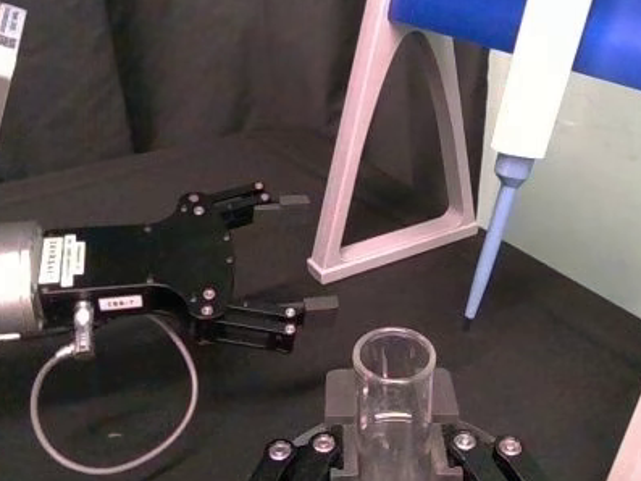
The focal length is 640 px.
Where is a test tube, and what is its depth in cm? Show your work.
Position in the image: (393, 359)
Edges: (357, 422), (430, 422)
Span in the image = 430 - 357 = 73 px
Real span ≈ 1.6 cm
Distance from the camera = focal length * real span / span in the image = 640 * 1.6 / 73 = 14.0 cm
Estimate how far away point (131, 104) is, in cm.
73.9
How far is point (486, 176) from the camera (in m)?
0.921
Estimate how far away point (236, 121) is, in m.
0.813
